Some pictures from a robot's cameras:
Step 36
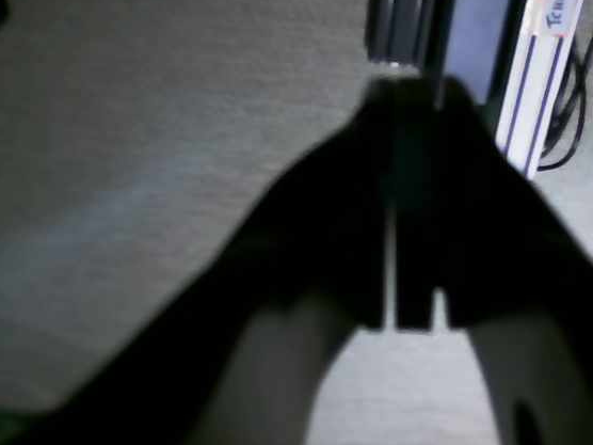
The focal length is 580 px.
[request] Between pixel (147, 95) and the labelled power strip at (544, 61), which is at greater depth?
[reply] pixel (147, 95)
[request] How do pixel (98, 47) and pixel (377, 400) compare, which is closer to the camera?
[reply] pixel (98, 47)
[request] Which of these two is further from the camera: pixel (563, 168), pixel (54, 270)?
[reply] pixel (54, 270)
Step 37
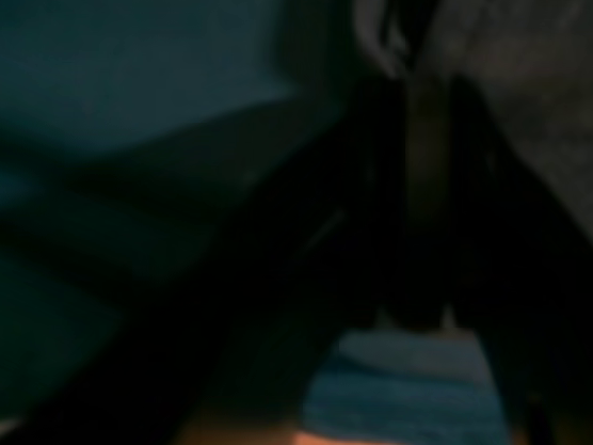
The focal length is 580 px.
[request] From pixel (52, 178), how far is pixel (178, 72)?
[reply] ~3.2 centimeters
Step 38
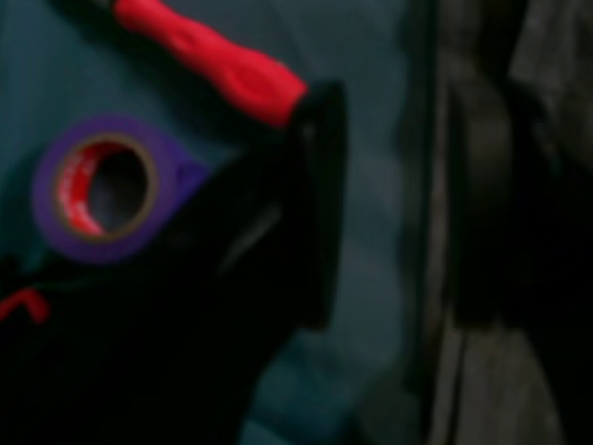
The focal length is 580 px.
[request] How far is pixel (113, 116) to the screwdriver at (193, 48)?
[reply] ~3.6 centimeters
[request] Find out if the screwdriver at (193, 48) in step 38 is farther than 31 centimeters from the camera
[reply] no
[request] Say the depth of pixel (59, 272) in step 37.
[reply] ~12.2 centimeters
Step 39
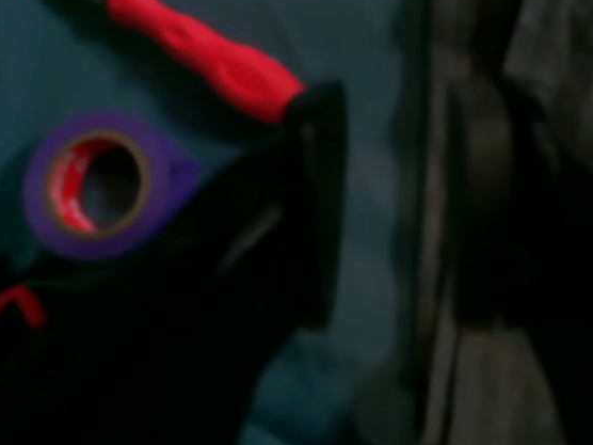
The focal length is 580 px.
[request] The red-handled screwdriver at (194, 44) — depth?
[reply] ~20.4 centimeters
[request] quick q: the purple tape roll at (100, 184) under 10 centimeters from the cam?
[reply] no
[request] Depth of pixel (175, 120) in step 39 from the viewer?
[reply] ~21.8 centimeters
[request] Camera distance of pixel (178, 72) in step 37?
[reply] ~11.0 centimeters
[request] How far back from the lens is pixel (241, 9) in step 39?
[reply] ~21.4 centimeters
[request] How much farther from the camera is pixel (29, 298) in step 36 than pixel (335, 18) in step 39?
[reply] 77.2 centimeters
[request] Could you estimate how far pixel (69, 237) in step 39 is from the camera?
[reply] ~20.7 centimeters
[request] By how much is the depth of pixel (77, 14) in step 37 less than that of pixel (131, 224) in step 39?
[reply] 9.0 centimeters
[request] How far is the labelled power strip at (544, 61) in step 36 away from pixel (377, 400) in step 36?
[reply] ~73.3 centimeters
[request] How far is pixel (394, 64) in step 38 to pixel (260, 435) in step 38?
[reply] ~13.2 centimeters
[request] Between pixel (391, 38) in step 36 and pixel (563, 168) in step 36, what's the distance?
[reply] ~32.0 centimeters
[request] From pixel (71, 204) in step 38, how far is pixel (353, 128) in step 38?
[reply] ~9.9 centimeters
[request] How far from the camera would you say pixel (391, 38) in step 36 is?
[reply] ~62.1 centimeters
